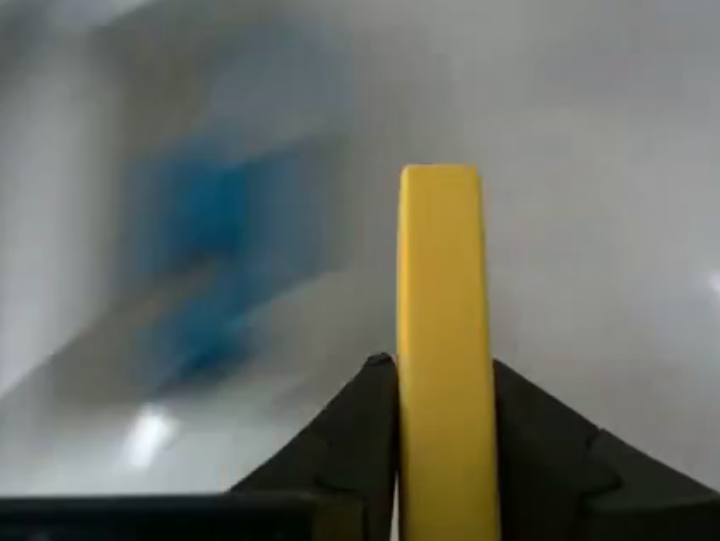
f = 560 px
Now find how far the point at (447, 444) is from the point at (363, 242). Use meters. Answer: approx 0.172m
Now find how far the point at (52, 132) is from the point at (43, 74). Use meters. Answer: approx 0.047m
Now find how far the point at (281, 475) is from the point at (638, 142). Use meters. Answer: approx 0.196m
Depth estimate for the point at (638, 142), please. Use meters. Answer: Roughly 0.204m from the viewpoint.
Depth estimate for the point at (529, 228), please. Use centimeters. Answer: Close to 21.6cm.
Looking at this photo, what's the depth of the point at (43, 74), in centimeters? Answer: Roughly 37.0cm.
